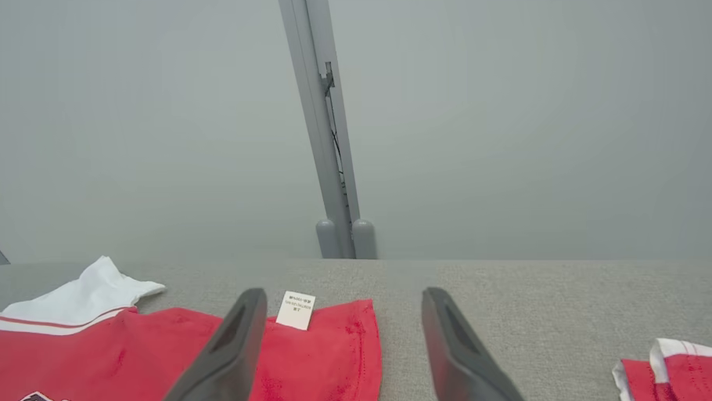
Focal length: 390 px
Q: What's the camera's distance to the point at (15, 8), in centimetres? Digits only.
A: 64.9
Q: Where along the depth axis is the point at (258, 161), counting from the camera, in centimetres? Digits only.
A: 69.7
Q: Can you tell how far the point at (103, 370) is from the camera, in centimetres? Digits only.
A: 26.4
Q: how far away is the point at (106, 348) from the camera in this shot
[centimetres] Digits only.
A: 28.6
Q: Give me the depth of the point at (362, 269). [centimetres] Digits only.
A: 38.2
